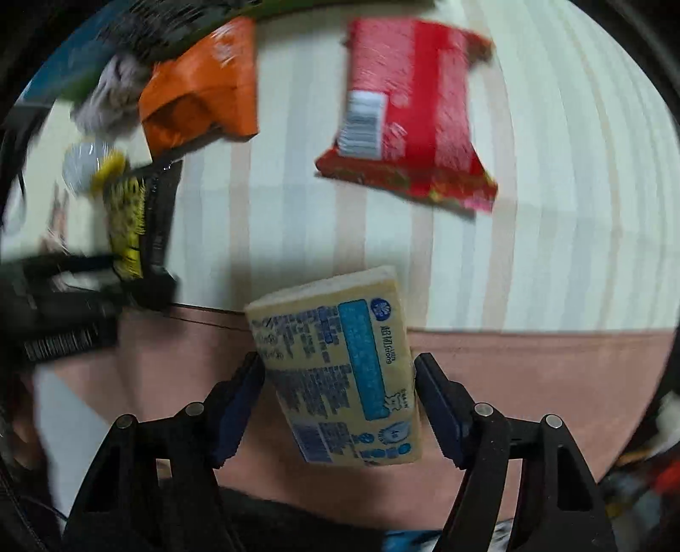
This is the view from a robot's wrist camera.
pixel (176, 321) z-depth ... 16.8 cm
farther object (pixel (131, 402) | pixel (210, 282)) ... pixel (131, 402)
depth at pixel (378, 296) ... 8.6 cm
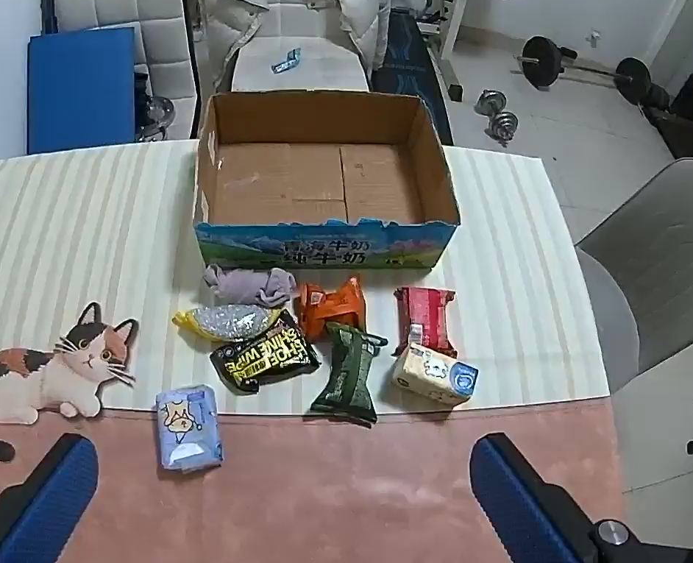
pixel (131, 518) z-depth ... 43.9 cm
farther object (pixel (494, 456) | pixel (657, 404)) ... pixel (657, 404)
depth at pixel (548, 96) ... 210.3 cm
